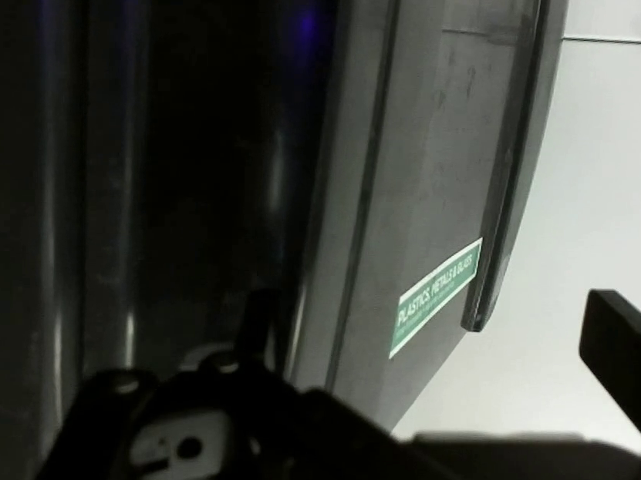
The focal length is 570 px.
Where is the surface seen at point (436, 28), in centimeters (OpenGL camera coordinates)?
(3.6, 6.6, -17.8)

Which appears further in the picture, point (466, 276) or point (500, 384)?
point (500, 384)

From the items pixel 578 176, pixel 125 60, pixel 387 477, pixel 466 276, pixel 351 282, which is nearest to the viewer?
pixel 387 477

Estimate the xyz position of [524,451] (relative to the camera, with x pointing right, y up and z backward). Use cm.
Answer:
(3.4, -3.5, -9.3)

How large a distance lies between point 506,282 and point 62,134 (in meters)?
0.58

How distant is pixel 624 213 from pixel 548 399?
0.22 metres

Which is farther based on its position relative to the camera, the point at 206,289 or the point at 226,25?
the point at 206,289

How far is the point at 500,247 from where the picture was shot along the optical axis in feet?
1.47

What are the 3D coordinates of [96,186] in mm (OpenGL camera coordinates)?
(-56, 13, -141)

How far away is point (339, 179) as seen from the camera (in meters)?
0.14

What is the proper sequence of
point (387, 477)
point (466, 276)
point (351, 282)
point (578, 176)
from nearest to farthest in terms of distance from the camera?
point (387, 477), point (351, 282), point (466, 276), point (578, 176)

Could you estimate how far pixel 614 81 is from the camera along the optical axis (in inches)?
22.76

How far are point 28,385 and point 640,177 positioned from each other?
590 millimetres

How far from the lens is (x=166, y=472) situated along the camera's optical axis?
0.11 metres

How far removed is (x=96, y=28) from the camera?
13.2cm

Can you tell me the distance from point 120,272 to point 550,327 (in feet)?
1.87

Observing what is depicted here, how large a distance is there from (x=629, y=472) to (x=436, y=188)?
0.22 metres

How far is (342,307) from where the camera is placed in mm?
167

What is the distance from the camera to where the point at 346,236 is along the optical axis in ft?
0.51

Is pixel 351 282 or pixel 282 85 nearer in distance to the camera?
pixel 282 85

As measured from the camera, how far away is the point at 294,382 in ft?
0.50

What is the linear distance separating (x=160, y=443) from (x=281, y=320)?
5.0 cm

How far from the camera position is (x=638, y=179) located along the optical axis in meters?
0.57
